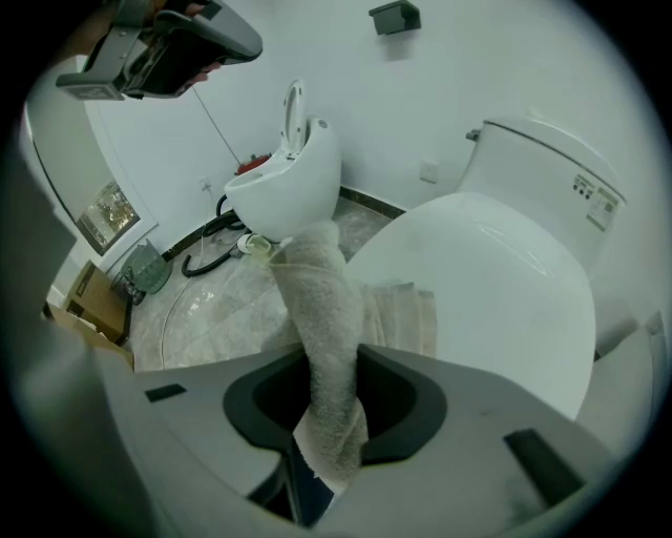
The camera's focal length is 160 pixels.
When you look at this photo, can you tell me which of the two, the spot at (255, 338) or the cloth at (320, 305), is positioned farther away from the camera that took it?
Farther: the spot at (255, 338)
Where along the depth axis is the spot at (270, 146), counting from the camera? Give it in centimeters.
Close to 122.9 centimeters.
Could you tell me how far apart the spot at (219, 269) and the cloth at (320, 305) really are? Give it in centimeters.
Roughly 108.7 centimeters.
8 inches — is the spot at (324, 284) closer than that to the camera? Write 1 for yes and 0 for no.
1
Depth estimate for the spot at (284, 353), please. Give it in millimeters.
I'd estimate 79 millimeters.
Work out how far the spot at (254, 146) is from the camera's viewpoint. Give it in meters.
About 1.153 meters.
